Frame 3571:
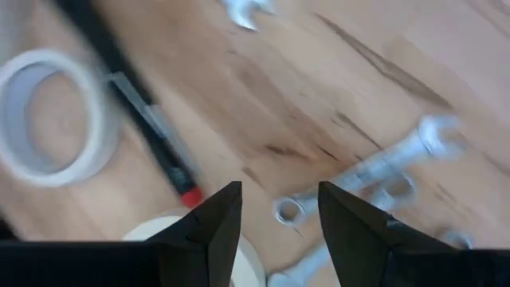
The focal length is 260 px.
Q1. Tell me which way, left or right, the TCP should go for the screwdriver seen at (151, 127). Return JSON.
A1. {"answer": "left"}

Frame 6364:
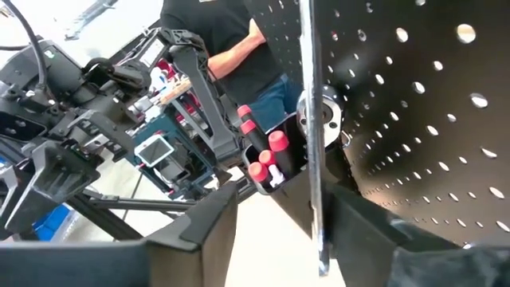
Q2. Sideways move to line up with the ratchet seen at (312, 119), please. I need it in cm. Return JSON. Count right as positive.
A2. {"right_cm": 0.9}

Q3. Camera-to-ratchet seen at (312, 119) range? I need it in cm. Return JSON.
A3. {"answer_cm": 9.0}

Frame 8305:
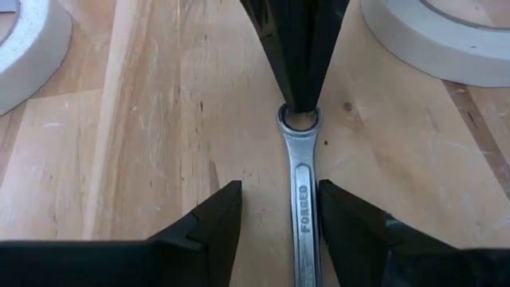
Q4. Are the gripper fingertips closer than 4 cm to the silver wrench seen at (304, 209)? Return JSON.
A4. {"answer": true}

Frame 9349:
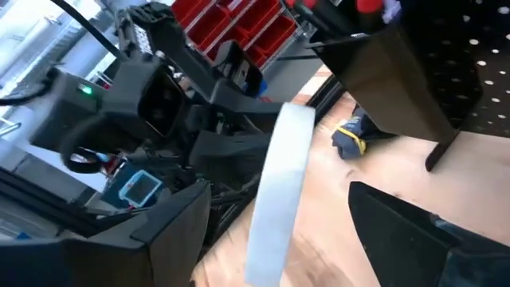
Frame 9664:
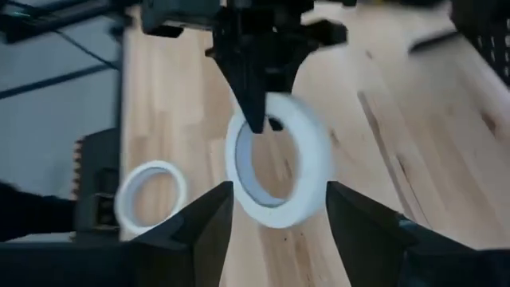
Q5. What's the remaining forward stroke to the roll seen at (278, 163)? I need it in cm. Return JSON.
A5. {"answer_cm": 22.3}

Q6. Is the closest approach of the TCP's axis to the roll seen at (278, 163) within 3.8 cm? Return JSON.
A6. {"answer": false}

